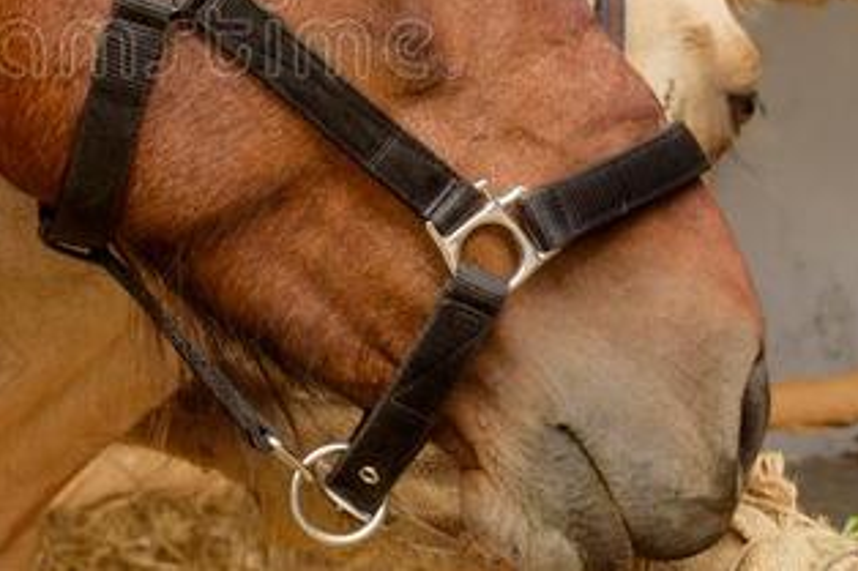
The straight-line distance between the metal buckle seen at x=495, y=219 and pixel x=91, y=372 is 0.4 meters.
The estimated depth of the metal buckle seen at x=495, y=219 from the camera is 1.4 meters.
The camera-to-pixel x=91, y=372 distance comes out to 1.7 meters.
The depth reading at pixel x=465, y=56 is 1.4 meters.
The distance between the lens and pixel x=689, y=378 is 1.4 meters.
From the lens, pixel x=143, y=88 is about 1.4 meters away.
